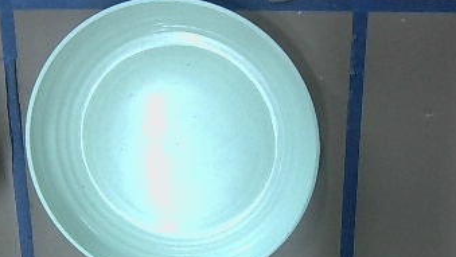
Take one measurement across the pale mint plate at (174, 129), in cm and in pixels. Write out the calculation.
True span ≈ 19.6 cm
Edges: (26, 141), (318, 141)
Apparent span = 318 - 26 = 292 px
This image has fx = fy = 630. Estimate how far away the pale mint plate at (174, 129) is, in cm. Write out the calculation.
Distance = focal length * true span / apparent span = 630 * 19.6 / 292 = 42.3 cm
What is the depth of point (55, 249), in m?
0.47
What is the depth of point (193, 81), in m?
0.42
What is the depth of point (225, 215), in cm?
45.0
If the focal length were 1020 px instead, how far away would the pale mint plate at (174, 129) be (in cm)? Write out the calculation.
Distance = focal length * true span / apparent span = 1020 * 19.6 / 292 = 68.5 cm
